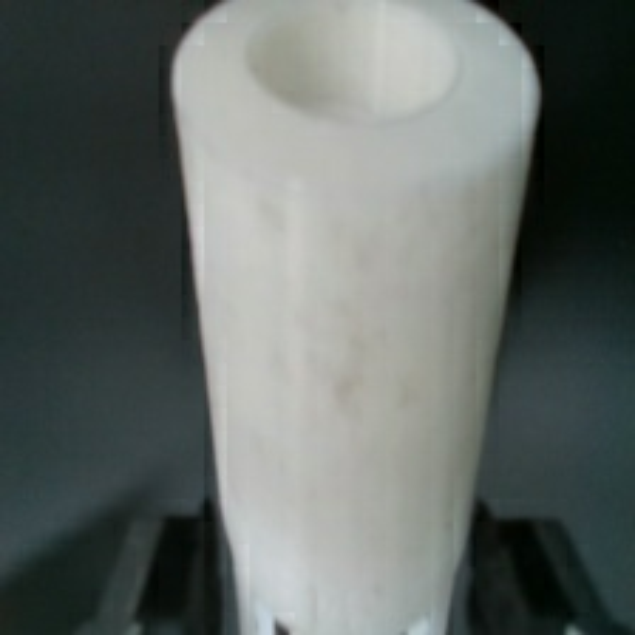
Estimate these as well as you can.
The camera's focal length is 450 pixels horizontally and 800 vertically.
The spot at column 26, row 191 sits 96 mm from the camera.
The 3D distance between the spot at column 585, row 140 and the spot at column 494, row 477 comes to 46 mm.
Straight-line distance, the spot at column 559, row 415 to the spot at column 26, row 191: 120 mm.
